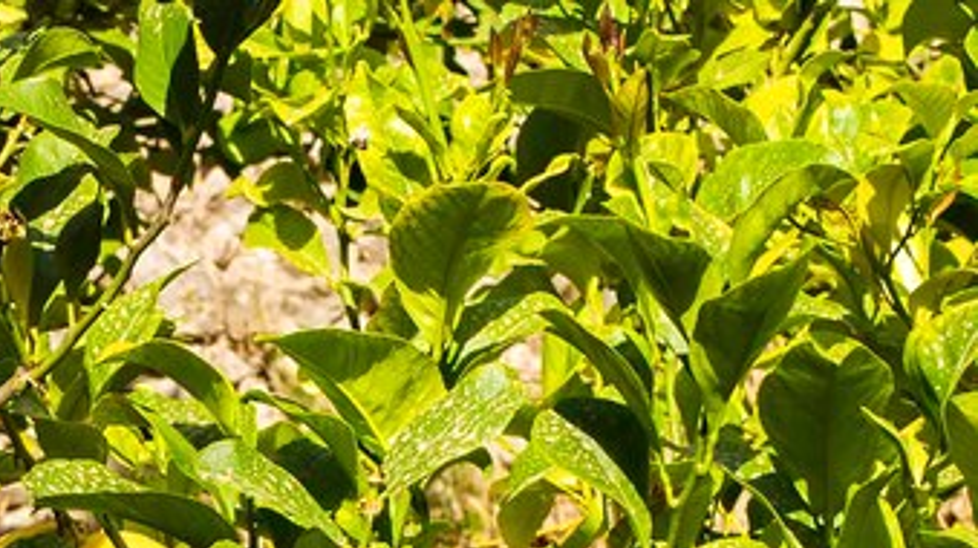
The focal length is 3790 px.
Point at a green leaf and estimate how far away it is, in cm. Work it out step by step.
Pixel: (125, 503)
Opposite edges: (27, 474), (235, 535)
Size in the image = √((235 − 27)² + (535 − 474)²) = 217 px
True size ≈ 8.8 cm
Depth = focal length × true size ÷ size in the image = 3790 × 8.8 ÷ 217 = 153.7 cm
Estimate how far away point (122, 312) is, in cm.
169.9
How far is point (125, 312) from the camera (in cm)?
169.9
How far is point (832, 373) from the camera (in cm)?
145.9
